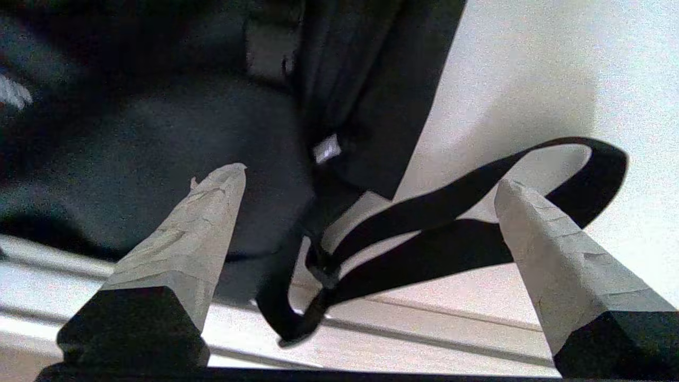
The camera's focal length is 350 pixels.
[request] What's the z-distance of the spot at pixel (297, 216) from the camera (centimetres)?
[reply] The z-distance from the camera to the spot at pixel (297, 216) is 21.5cm.
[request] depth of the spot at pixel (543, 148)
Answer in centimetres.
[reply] Along the camera's viewing axis, the spot at pixel (543, 148) is 26.9cm out.
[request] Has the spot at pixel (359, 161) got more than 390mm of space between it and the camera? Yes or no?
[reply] no
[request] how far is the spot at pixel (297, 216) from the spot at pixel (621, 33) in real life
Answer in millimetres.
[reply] The Euclidean distance from the spot at pixel (621, 33) to the spot at pixel (297, 216) measures 288mm.
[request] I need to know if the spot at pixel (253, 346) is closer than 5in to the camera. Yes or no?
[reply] no
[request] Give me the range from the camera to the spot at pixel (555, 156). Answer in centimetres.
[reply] Measured from the camera, the spot at pixel (555, 156) is 27.0cm away.
